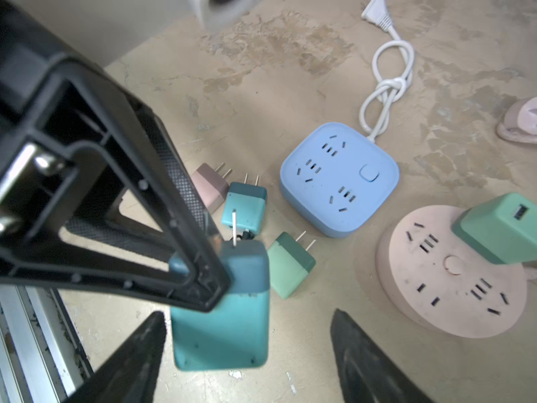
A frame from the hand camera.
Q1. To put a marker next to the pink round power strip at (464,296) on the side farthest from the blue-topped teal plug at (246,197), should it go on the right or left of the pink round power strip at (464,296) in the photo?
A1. right

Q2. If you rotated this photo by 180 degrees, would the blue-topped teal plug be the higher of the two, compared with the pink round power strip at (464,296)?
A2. no

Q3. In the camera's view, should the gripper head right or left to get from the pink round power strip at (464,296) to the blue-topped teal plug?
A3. left

